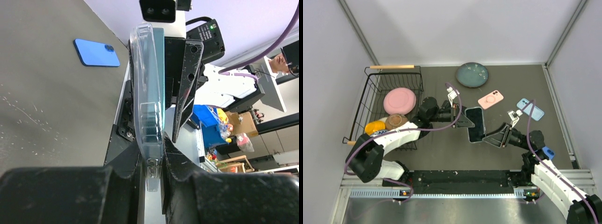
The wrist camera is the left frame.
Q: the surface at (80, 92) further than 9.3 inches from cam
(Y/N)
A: Y
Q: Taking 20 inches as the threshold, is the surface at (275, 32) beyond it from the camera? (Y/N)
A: Y
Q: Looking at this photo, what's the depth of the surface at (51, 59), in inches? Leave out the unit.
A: 14.6
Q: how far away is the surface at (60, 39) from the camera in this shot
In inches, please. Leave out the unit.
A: 16.1
